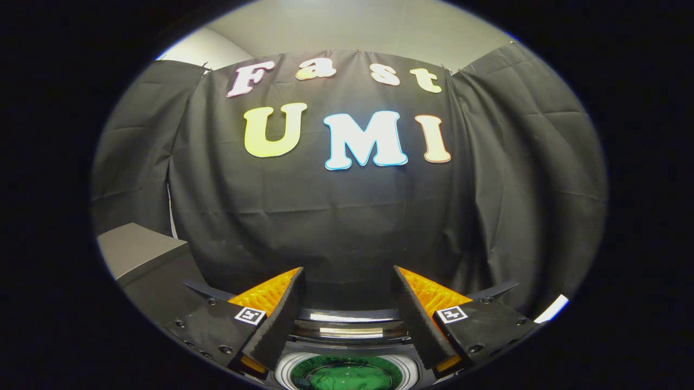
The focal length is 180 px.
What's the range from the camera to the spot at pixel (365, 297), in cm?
67.3 cm

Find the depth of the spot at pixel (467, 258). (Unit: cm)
70.5 cm

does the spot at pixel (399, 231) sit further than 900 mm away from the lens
no

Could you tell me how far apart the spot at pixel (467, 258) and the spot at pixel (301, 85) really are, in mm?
1295 mm

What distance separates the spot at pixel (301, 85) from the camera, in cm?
67.8 cm

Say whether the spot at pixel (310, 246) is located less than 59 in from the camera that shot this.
yes

